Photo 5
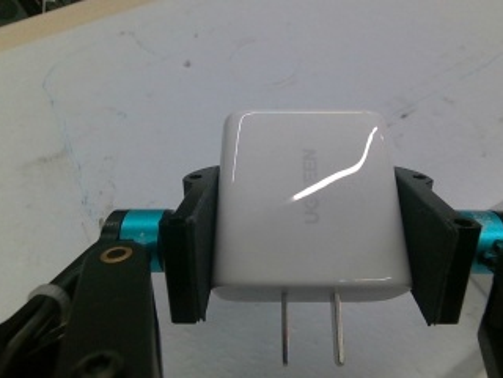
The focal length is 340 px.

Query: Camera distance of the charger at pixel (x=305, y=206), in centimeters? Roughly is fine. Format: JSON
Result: {"value_cm": 9}
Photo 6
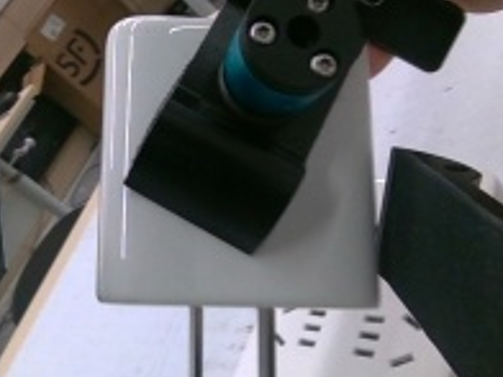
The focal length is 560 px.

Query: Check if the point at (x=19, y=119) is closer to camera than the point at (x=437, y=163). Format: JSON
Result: {"value": false}
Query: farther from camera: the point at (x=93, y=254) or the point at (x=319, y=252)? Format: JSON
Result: {"value": "point at (x=93, y=254)"}
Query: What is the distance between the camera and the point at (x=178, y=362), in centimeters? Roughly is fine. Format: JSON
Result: {"value_cm": 31}
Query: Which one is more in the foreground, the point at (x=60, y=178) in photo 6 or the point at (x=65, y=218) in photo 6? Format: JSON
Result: {"value": "point at (x=65, y=218) in photo 6"}
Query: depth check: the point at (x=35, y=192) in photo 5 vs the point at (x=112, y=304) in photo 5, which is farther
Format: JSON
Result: {"value": "point at (x=35, y=192) in photo 5"}
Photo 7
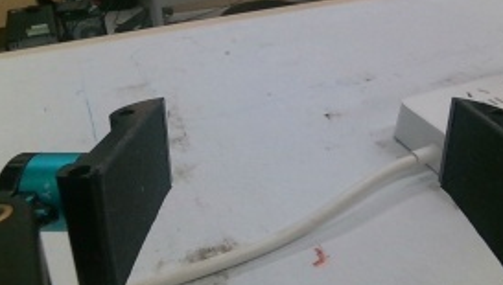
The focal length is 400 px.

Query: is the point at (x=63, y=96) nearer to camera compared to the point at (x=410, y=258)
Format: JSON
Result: {"value": false}
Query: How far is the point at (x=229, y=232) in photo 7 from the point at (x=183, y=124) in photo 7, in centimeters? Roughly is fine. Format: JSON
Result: {"value_cm": 12}
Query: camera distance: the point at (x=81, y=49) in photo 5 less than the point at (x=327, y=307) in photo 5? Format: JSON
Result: {"value": false}
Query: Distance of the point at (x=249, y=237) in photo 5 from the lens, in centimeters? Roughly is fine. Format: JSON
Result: {"value_cm": 9}
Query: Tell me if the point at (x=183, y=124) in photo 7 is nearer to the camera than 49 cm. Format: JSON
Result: {"value": true}
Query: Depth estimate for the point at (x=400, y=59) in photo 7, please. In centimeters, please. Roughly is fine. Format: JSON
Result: {"value_cm": 40}
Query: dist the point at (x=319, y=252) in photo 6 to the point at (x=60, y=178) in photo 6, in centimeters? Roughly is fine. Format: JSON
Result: {"value_cm": 269}
